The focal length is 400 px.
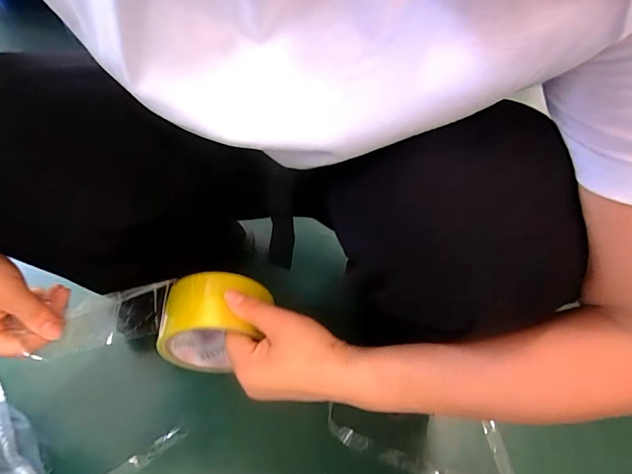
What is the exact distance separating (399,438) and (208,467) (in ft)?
0.777

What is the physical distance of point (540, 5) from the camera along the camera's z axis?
0.533ft

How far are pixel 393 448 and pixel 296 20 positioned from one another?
48.3 cm

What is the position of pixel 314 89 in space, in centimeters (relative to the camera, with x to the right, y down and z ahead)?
(-0.1, -8.7, 23.8)

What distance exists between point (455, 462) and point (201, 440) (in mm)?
317

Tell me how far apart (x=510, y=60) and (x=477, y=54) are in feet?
0.048

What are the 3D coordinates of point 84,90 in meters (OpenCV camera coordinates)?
(-0.176, -0.112, 0.312)

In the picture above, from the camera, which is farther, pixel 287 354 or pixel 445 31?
pixel 287 354

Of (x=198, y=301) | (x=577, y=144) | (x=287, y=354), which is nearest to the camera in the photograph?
(x=577, y=144)

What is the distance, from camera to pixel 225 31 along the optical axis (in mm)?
247

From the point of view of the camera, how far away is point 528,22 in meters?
0.166

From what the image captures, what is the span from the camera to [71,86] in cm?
30.5

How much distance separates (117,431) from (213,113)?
0.621 meters

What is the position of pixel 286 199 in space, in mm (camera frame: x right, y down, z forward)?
(-32, -41, 444)

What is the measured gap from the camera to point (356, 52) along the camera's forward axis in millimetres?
218

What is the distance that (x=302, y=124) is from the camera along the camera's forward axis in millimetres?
248

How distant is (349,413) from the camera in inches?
20.20

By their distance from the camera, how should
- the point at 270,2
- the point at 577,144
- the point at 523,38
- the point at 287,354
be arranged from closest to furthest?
the point at 523,38, the point at 577,144, the point at 270,2, the point at 287,354

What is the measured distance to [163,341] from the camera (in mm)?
333

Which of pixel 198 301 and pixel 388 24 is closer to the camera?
pixel 388 24

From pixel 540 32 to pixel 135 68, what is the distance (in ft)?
0.755

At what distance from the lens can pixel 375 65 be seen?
214 millimetres

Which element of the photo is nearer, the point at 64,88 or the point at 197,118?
the point at 197,118
